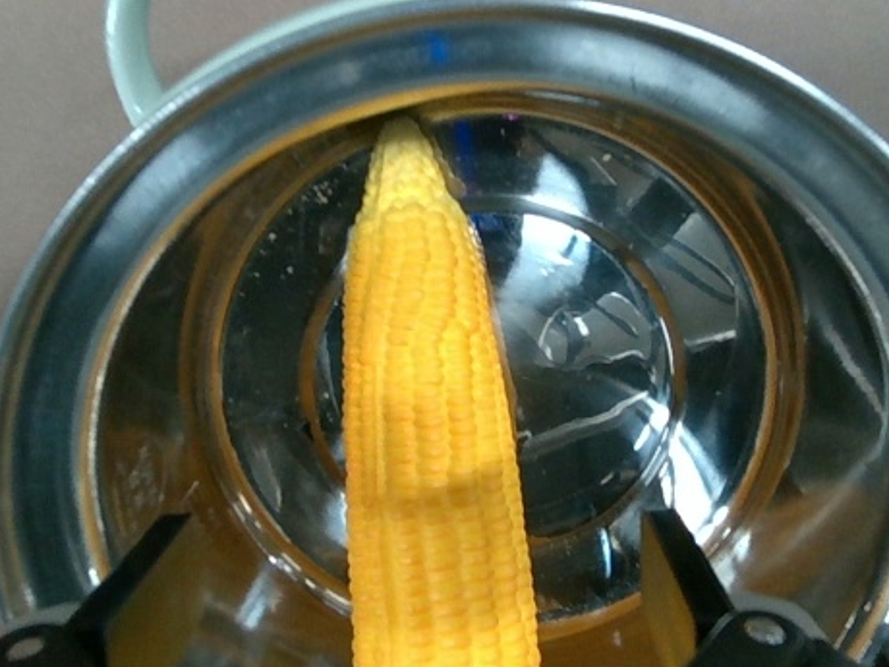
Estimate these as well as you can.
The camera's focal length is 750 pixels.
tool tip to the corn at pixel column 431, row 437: 0.018 m.
